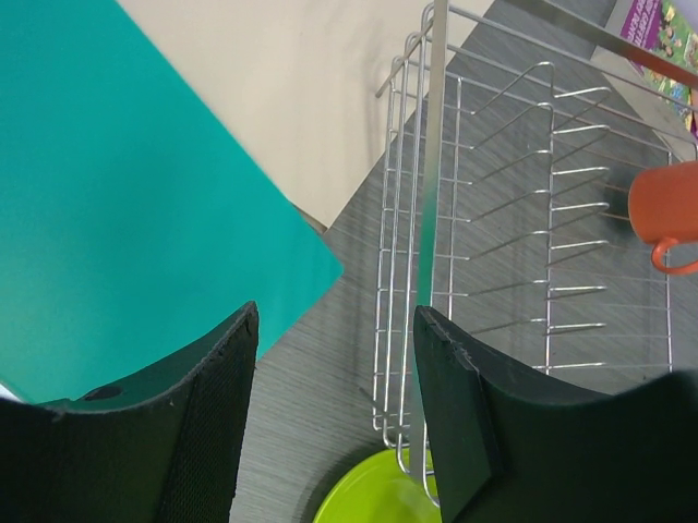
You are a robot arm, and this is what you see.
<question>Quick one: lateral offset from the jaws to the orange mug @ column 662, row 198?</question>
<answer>Right 0.308 m.</answer>
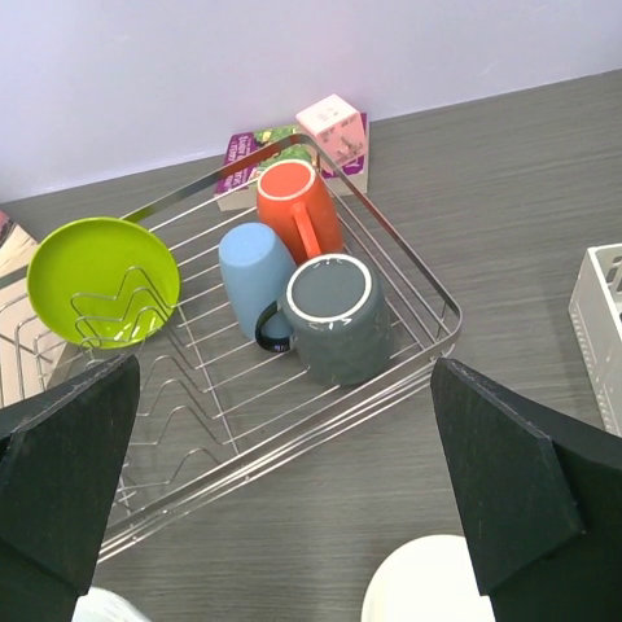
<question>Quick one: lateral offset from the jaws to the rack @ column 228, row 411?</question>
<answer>Left 0.062 m.</answer>
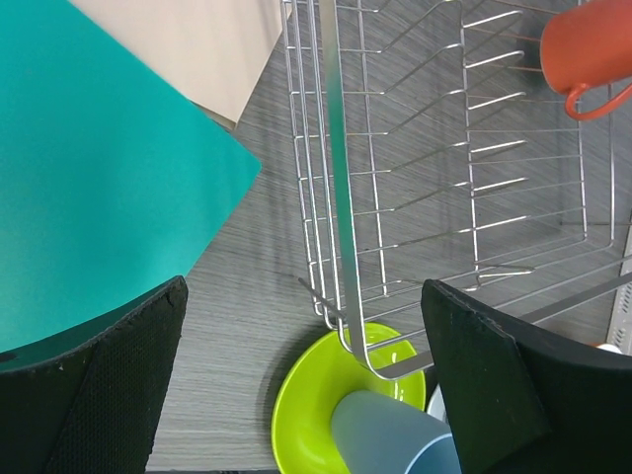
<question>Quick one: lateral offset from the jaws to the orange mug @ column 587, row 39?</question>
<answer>Right 0.257 m.</answer>
